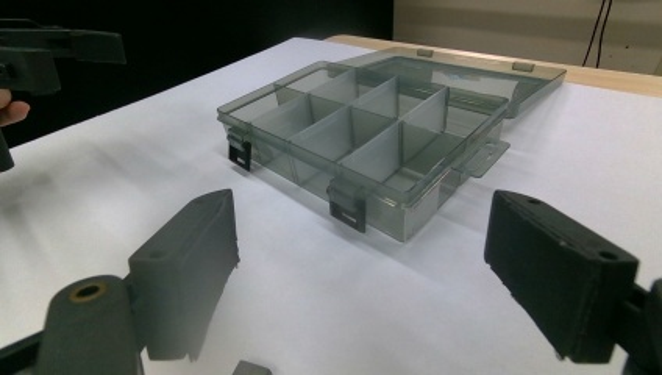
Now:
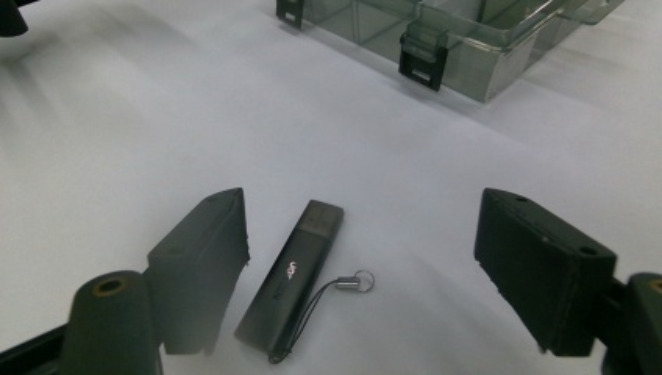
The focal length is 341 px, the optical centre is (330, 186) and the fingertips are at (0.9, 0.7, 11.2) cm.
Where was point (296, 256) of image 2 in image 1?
out of view
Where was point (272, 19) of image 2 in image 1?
[226, 160]
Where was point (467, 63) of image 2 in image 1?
[384, 211]
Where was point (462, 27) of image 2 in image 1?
[373, 185]
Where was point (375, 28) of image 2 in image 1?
[310, 172]
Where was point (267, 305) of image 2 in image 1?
out of view
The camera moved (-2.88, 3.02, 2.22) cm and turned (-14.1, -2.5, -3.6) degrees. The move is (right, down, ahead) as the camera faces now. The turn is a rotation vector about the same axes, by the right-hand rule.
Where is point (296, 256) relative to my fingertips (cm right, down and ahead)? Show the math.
Match in image 1: out of view, so can't triangulate
Depth by eye: about 13.0 cm
Right of the camera = (x - centre x) * depth / focal length = (296 - 330) * 13.0 / 341 = -1.3 cm
Down from the camera = (y - centre y) * depth / focal length = (256 - 186) * 13.0 / 341 = 2.7 cm
From the fingertips = (right, down, depth) - fingertips = (-1.3, 2.7, 13.0) - (0.9, 0.7, 11.2) = (-2.2, 2.0, 1.8) cm
If I closed now, would that point be between the fingertips? no
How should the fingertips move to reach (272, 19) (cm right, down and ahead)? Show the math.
Match in image 1: (226, 160)
Lens distortion: small
Without the rotation = (226, 160) rotated by (14.1, 2.5, 3.6) degrees = (242, 67)
Shift in y = 67 - 19 = 48 px
Pixels from centre = 67 - 186 = -119 px
Depth = (focal length * move down - pixels from centre * move ahead) / shift = (341 * 3.02 - (-119) * 2.22) / 48 = (1029.82 - (-264.18)) / 48 = 1294 / 48 = 27.0 cm
Right of the camera = (x - centre x) * depth / focal length = (272 - 330) * 27.0 / 341 = -4.6 cm
Down from the camera = (y - centre y) * depth / focal length = (19 - 186) * 27.0 / 341 = -13.2 cm
From the fingertips = (right, down, depth) - fingertips = (-4.6, -13.2, 27.0) - (0.9, 0.7, 11.2) = (-5.5, -13.9, 15.8) cm
If I closed now, would that point be between the fingertips? no
